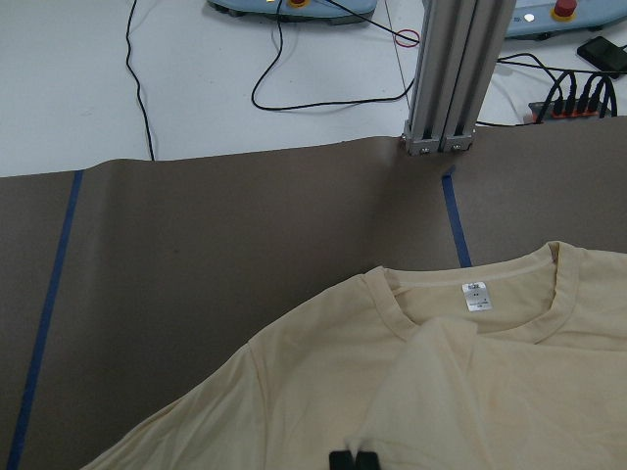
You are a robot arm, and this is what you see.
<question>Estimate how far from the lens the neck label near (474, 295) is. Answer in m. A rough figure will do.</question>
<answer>roughly 0.41 m</answer>
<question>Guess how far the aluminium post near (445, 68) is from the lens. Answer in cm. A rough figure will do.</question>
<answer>roughly 38 cm</answer>
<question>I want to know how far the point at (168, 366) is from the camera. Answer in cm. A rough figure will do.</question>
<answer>roughly 40 cm</answer>
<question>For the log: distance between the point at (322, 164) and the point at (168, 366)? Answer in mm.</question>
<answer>roughly 252 mm</answer>
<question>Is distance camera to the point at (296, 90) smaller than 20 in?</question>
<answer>no</answer>
